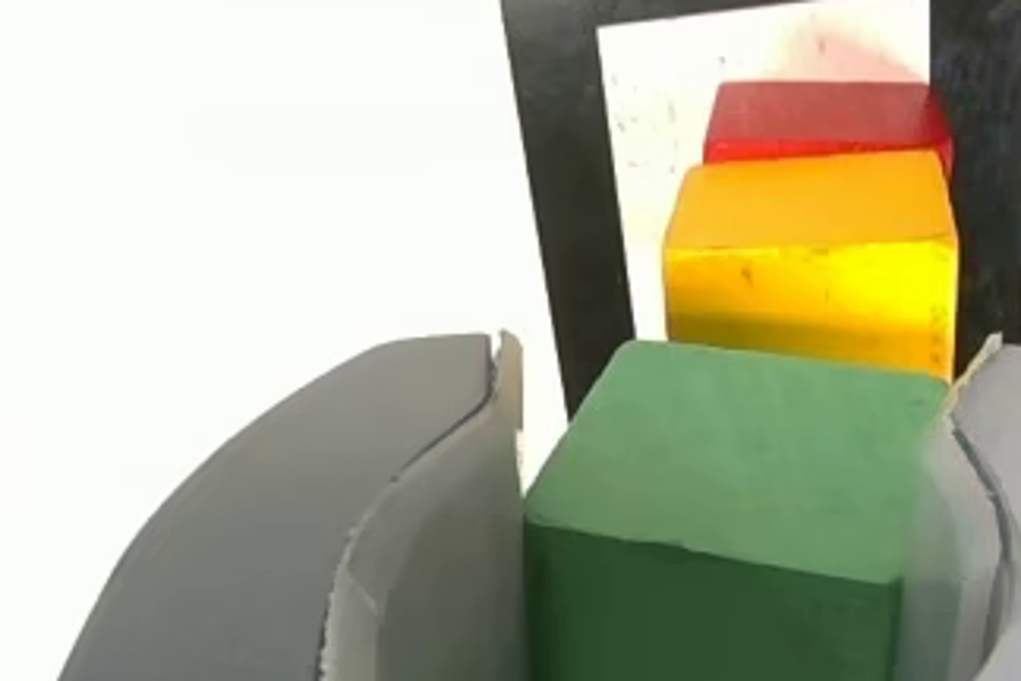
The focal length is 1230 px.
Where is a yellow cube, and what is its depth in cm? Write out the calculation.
Pixel: (814, 260)
Edges: (666, 263), (956, 263)
Size in pixels = 956 - 666 = 290 px
Actual size ~ 3.9 cm
Depth = focal length * actual size / size in pixels = 1230 * 3.9 / 290 = 16.5 cm
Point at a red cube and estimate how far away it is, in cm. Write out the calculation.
Pixel: (827, 118)
Edges: (711, 117), (947, 126)
Size in pixels = sqrt((947 - 711)**2 + (126 - 117)**2) = 236 px
Actual size ~ 4.0 cm
Depth = focal length * actual size / size in pixels = 1230 * 4.0 / 236 = 20.8 cm
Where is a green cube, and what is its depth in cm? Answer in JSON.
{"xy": [723, 569], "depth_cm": 11.7}
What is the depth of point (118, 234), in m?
0.283
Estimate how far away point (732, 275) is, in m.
0.170
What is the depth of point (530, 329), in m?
0.275
